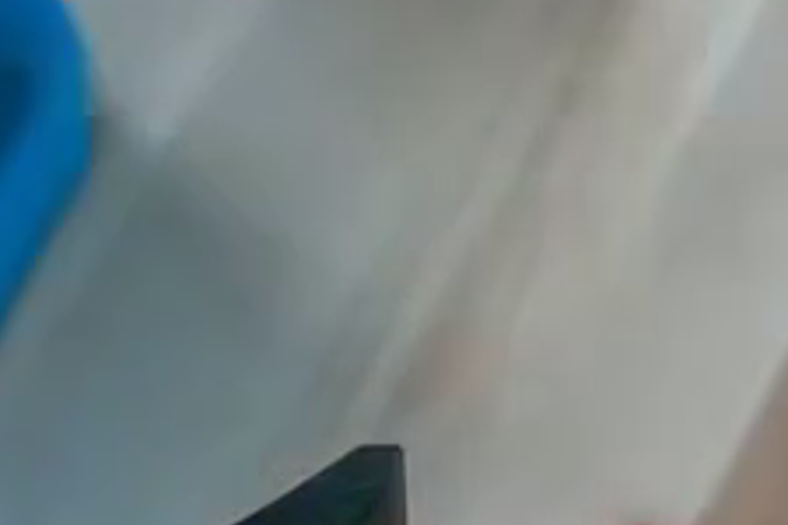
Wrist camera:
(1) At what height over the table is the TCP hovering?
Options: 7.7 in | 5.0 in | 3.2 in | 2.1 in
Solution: 5.0 in
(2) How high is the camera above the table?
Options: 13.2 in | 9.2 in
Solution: 9.2 in
